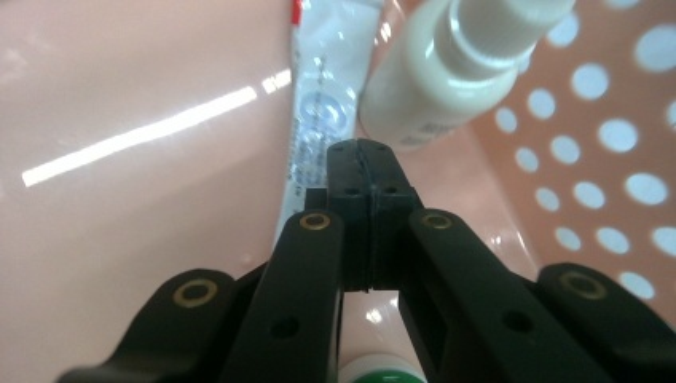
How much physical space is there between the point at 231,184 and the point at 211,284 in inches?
2.54

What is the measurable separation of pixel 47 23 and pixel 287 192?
9.9cm

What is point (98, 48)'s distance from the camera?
0.387ft

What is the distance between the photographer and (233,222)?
120 millimetres

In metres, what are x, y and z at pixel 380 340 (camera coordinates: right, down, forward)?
(0.015, 0.054, 0.125)

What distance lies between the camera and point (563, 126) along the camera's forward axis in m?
0.10

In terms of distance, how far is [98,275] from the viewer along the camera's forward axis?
0.369ft

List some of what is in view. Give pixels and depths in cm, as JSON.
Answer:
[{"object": "white sachet", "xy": [322, 112], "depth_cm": 11.4}, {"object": "pale bottle", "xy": [445, 75], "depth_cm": 7.8}]

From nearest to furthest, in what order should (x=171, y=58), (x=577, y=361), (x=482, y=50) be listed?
(x=577, y=361)
(x=482, y=50)
(x=171, y=58)

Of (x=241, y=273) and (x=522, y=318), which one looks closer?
(x=522, y=318)

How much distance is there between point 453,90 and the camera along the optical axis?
8.0cm

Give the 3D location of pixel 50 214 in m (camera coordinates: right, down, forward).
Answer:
(-0.094, 0.007, 0.112)

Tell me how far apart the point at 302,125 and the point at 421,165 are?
0.05 metres

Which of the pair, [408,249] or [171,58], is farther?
[171,58]

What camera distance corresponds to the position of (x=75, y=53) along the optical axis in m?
0.12

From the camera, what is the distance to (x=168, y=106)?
120 millimetres

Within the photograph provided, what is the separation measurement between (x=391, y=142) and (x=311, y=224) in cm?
4.6

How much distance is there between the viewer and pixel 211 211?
12.0 centimetres
